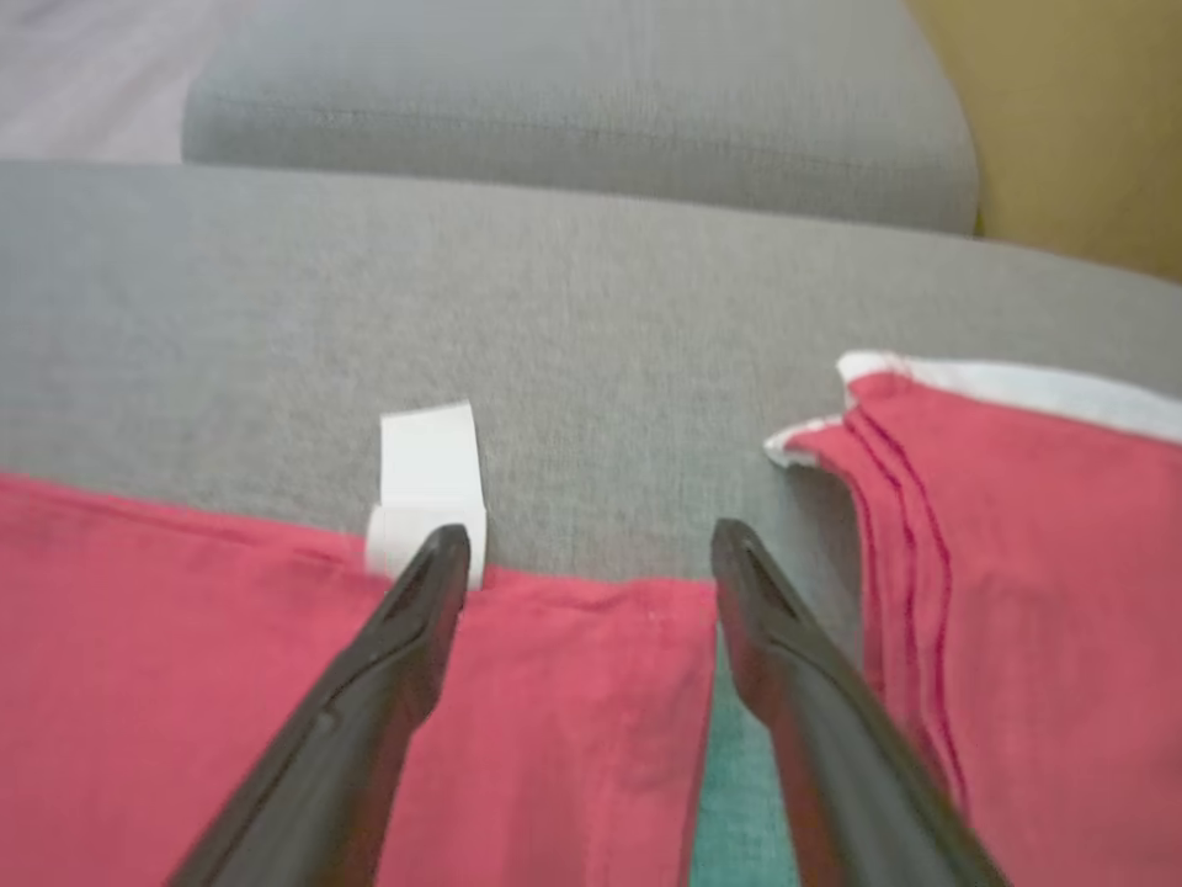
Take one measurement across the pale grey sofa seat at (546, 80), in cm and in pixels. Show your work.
True size ≈ 49.2 cm
Edges: (219, 50), (963, 119)
Size in pixels = √((963 − 219)² + (119 − 50)²) = 747 px
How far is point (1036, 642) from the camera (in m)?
0.106
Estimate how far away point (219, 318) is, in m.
0.191
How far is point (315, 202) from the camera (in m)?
0.241
